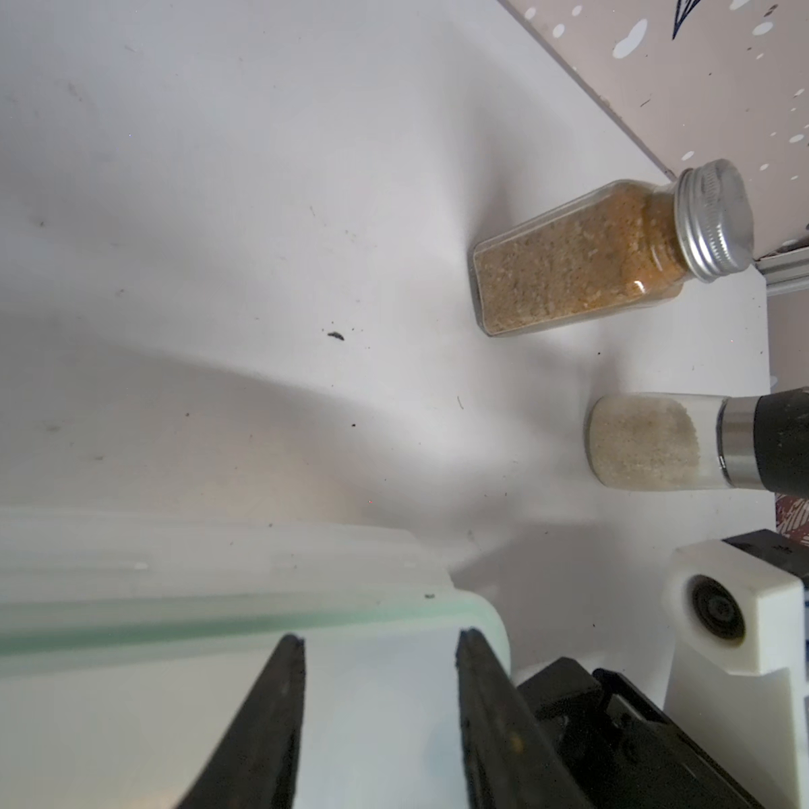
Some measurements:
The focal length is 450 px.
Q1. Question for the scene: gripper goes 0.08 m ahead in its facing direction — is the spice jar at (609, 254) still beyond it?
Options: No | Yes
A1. Yes

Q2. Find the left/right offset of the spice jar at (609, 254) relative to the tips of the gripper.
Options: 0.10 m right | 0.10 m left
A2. 0.10 m right

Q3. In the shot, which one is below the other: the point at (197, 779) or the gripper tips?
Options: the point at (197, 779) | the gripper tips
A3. the point at (197, 779)

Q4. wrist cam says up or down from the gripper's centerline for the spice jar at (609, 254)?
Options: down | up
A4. up

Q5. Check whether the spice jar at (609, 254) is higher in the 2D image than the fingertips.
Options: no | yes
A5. yes

